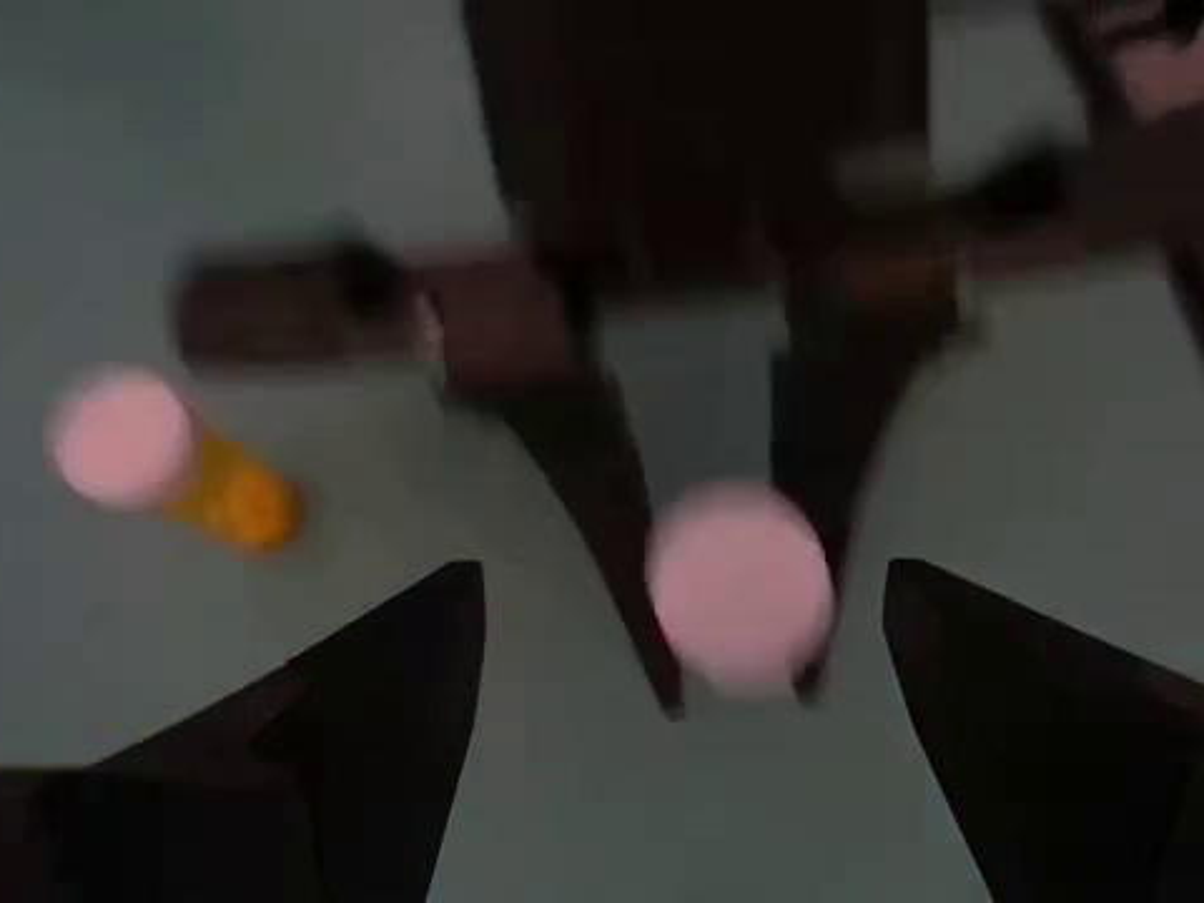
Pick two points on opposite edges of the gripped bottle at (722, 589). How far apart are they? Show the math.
Actual size ~ 2.7 cm
Endpoints: (650, 589), (834, 589)
Apparent size = 834 - 650 = 184 px
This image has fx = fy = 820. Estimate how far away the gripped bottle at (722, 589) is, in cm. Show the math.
Distance from the camera = focal length * actual size / apparent size = 820 * 2.7 / 184 = 12.0 cm
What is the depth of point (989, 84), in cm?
24.0
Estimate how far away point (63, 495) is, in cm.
21.6
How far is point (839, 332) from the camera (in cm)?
13.9
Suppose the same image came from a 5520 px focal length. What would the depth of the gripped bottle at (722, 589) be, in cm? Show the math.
Distance from the camera = focal length * actual size / apparent size = 5520 * 2.7 / 184 = 81.0 cm
